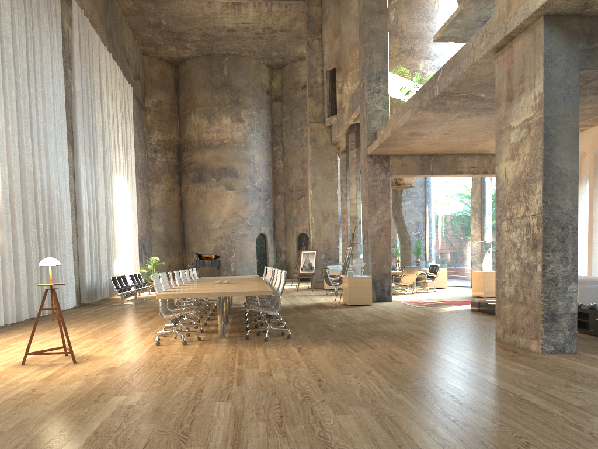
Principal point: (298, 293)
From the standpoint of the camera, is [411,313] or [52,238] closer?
[411,313]

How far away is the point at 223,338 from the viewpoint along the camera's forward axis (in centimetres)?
787

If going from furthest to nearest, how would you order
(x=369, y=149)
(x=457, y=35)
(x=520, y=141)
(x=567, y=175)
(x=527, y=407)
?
(x=369, y=149) → (x=457, y=35) → (x=520, y=141) → (x=567, y=175) → (x=527, y=407)

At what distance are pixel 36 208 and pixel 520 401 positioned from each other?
10.9 m

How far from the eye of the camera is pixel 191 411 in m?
4.07

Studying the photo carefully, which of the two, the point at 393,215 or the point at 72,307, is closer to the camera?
the point at 72,307

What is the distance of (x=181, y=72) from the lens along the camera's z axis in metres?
26.7

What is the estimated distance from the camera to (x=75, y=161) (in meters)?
14.5

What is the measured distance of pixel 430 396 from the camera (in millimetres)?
4332

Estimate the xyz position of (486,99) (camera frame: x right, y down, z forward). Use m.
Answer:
(3.23, -3.35, 8.86)

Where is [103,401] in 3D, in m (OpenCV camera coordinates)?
(-1.70, 0.93, 4.45)

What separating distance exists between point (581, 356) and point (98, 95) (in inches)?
638

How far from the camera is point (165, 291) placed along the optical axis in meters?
7.62

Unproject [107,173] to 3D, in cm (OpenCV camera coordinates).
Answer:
(-646, -406, 1728)

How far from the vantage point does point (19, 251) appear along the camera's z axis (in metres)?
10.3

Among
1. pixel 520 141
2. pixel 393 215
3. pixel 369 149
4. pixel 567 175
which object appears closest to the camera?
pixel 567 175

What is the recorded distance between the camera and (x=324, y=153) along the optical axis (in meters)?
20.2

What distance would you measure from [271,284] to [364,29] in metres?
7.59

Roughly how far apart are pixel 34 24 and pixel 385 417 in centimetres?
1228

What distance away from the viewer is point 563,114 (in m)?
5.86

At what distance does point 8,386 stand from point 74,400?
3.57 feet

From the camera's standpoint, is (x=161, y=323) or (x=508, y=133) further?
(x=161, y=323)

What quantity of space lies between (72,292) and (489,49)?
11.4m
